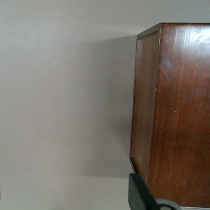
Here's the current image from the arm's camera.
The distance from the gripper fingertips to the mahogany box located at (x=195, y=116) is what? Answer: 31.6 centimeters
